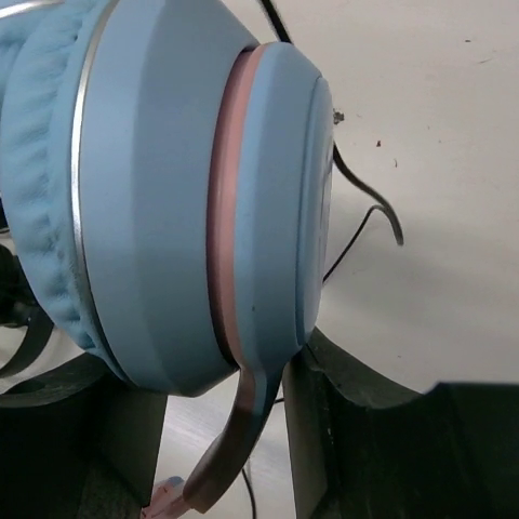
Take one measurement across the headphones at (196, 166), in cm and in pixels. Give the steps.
Physical span: about 7.6 cm
Edges: (29, 282), (323, 79)
Span in the image = sqrt((323 - 29)^2 + (282 - 79)^2) = 357 px
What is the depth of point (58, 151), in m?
0.08
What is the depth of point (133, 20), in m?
0.08
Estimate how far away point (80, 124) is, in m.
0.08
